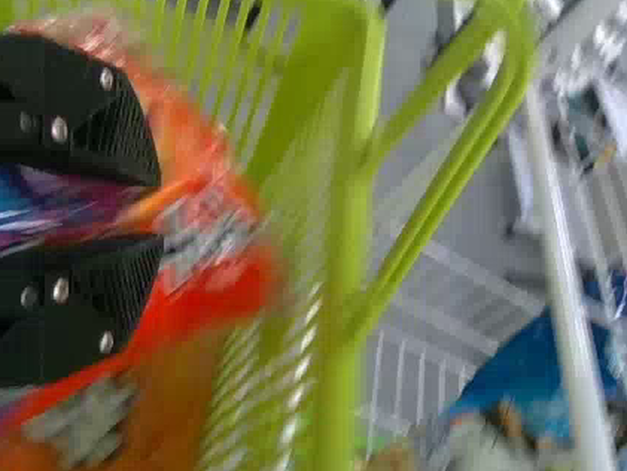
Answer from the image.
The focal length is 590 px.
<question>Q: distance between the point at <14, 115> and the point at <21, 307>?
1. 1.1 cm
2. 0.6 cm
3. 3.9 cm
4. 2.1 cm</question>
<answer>3.</answer>
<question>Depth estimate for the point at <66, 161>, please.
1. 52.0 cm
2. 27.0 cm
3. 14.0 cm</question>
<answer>3.</answer>
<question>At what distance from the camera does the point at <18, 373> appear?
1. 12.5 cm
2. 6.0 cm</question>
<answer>1.</answer>
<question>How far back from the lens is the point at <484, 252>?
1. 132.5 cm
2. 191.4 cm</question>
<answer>2.</answer>
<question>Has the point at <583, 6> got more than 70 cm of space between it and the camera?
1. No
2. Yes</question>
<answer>1.</answer>
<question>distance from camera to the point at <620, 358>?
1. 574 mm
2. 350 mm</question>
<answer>2.</answer>
